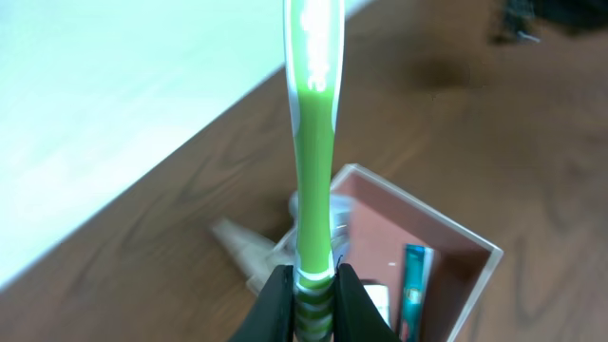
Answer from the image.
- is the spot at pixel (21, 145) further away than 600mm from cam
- No
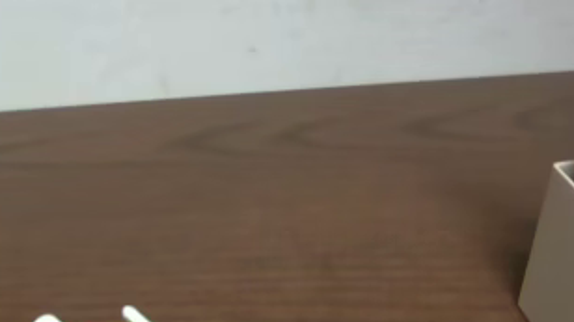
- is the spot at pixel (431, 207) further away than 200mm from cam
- Yes
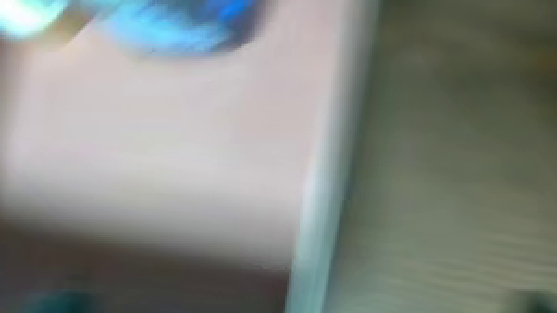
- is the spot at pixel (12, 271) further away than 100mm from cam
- Yes
